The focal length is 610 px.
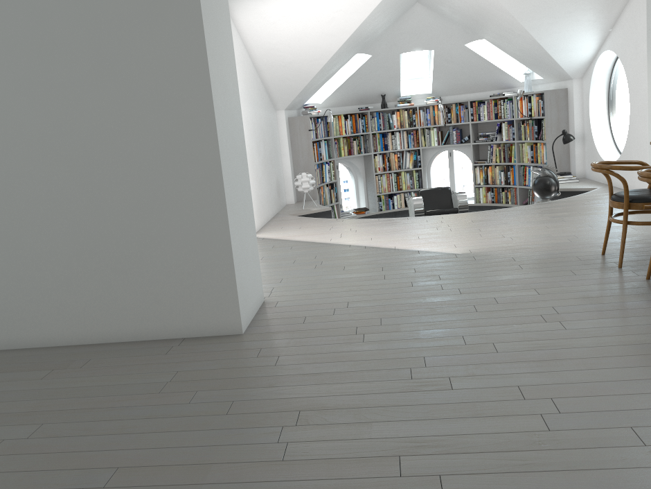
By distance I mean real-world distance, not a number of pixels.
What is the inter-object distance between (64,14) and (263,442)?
8.66 ft

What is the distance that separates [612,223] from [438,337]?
3.32 m

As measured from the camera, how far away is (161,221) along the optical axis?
12.0ft

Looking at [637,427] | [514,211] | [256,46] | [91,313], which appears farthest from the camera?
[256,46]

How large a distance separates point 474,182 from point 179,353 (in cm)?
867

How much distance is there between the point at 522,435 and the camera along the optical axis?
2307mm

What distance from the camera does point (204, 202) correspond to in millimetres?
3611

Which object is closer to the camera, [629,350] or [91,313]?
[629,350]

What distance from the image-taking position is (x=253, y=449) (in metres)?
2.40

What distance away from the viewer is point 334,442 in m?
2.39

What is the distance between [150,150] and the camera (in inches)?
141

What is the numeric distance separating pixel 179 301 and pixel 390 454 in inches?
75.4

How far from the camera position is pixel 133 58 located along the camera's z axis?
11.4ft

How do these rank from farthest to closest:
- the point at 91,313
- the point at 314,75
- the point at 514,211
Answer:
the point at 314,75
the point at 514,211
the point at 91,313

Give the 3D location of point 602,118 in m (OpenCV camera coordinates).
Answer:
(3.99, -1.82, 8.84)

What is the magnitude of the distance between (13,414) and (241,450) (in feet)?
4.20

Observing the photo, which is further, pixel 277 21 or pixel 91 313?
pixel 277 21

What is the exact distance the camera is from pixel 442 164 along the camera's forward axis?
34890 millimetres

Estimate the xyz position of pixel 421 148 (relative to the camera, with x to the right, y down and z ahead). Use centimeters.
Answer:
(179, -180, 1142)

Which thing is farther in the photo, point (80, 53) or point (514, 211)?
point (514, 211)

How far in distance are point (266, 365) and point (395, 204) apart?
341 inches

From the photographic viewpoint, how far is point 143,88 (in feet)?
11.5

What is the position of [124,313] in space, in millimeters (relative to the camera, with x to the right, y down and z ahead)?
(-1245, 424, 3799)
